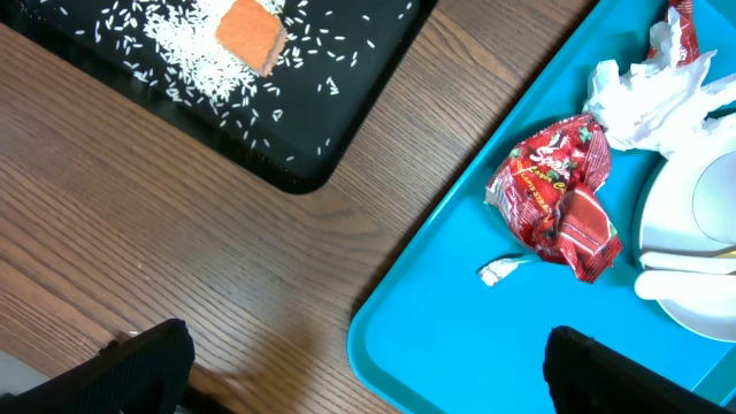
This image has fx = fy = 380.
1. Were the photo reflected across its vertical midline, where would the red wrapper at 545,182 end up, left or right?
left
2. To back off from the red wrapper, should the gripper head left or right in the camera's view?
left
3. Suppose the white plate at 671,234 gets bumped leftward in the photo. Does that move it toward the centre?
yes
